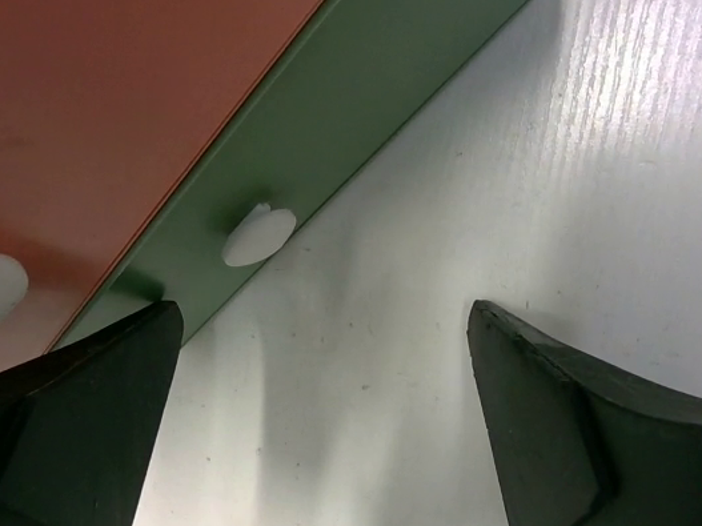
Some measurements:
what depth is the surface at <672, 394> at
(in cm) Estimated at 8.1 centimetres.
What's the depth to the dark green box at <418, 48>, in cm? Roughly 11.9 centimetres from the viewpoint.
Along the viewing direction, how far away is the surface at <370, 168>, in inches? It's about 6.3 inches away.
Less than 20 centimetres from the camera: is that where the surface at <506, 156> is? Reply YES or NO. YES.
